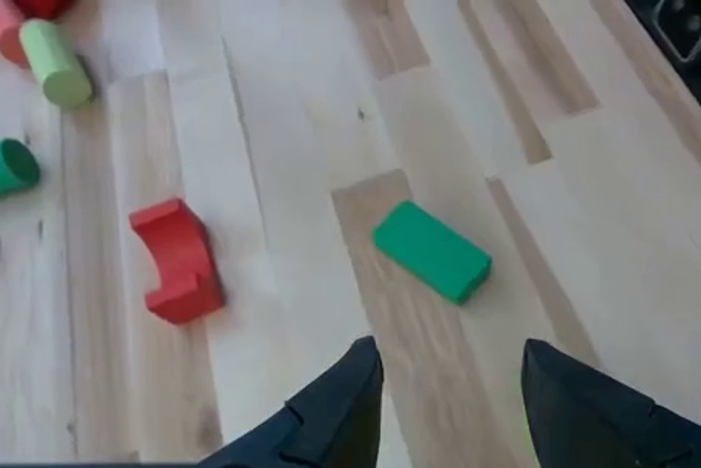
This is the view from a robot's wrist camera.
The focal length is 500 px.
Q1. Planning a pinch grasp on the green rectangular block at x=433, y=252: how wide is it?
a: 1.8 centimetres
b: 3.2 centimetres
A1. b

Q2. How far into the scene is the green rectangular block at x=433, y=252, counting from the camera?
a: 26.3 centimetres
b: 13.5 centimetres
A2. a

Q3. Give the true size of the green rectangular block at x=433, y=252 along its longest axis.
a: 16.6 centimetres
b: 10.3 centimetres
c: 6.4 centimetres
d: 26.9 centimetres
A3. c

